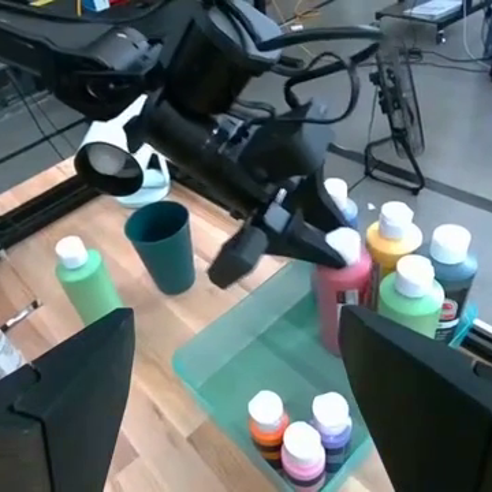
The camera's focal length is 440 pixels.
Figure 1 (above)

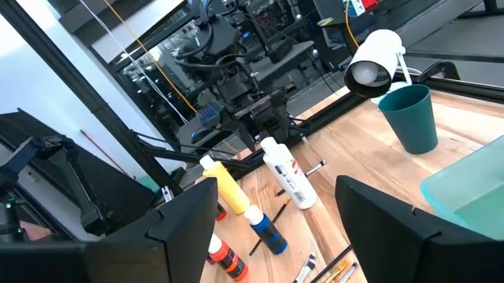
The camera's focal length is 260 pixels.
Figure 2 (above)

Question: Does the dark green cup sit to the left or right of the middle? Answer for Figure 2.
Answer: Right.

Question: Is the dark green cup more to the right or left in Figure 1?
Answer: Left.

